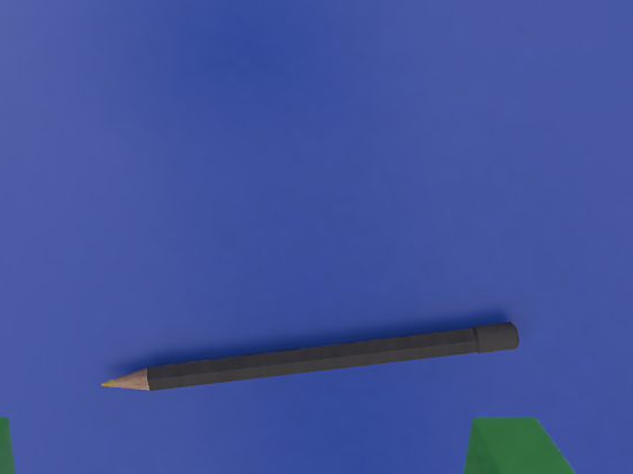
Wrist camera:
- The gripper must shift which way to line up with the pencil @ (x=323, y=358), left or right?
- That's right.
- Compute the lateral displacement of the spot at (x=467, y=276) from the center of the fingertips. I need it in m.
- Approximately 0.076m right.
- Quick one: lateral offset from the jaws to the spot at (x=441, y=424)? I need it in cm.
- 7.5cm right, roughly.
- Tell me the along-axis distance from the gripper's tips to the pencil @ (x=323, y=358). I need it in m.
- Roughly 0.117m.
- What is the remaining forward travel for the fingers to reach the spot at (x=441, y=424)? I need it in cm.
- 12.3cm more.
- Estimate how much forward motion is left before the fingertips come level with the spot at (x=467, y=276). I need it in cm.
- Approximately 12.4cm.
